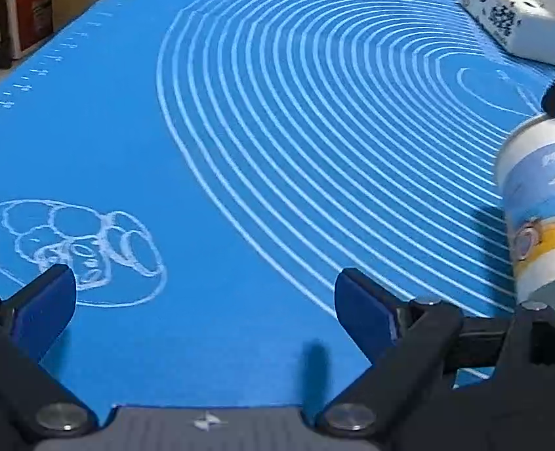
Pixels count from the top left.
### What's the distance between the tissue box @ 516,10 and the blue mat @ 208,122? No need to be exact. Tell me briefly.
Roughly 32 centimeters.

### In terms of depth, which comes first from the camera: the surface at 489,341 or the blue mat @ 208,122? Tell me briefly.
The surface at 489,341 is the nearer one.

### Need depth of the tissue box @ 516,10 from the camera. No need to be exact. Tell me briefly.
Estimated at 38 centimeters.

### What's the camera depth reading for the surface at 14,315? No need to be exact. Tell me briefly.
10 centimeters.

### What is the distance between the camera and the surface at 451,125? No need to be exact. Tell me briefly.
Its depth is about 29 centimeters.

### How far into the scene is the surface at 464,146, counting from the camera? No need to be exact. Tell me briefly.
Roughly 28 centimeters from the viewpoint.

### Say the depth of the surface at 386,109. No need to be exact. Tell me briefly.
The depth is 29 centimeters.

